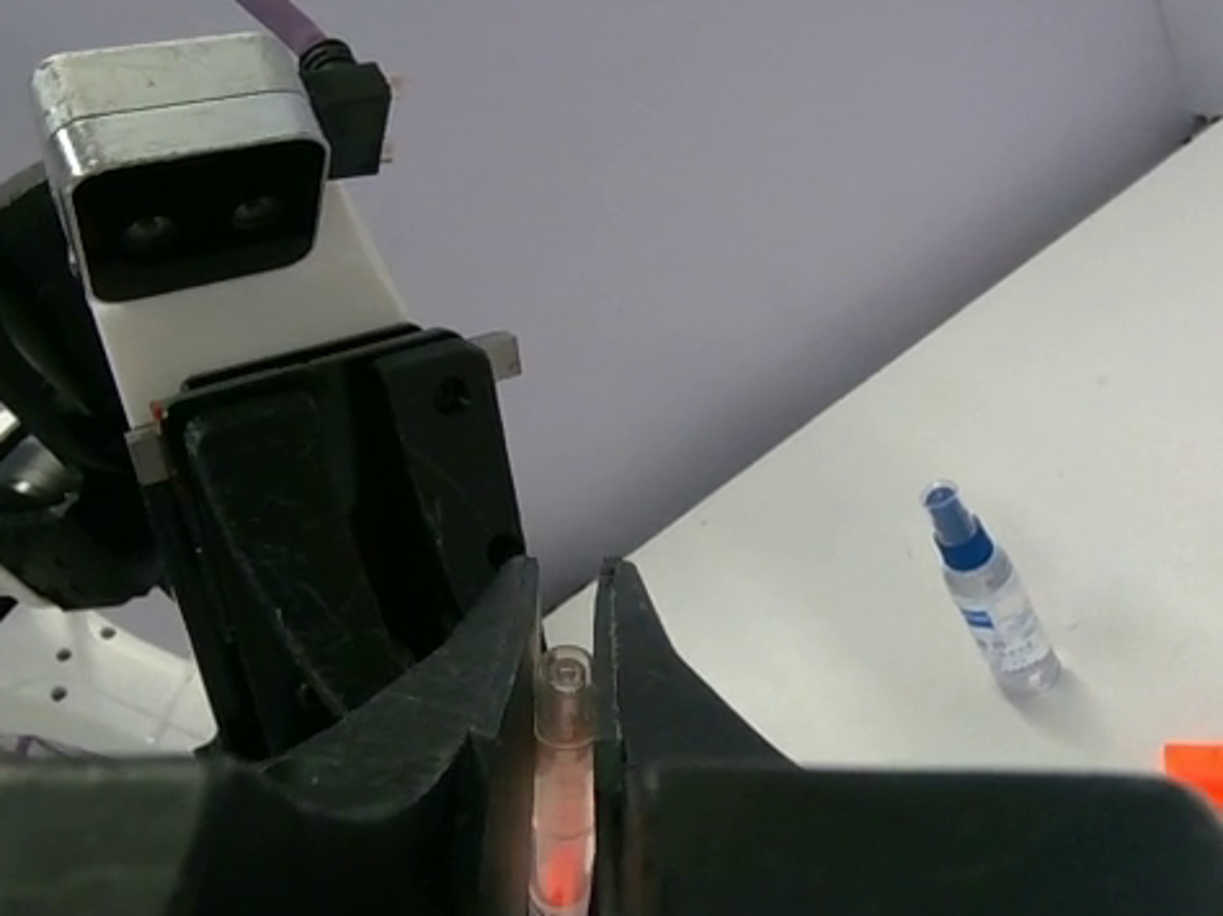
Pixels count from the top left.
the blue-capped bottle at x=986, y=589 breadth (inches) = 1.2
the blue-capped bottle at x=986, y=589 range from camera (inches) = 18.1
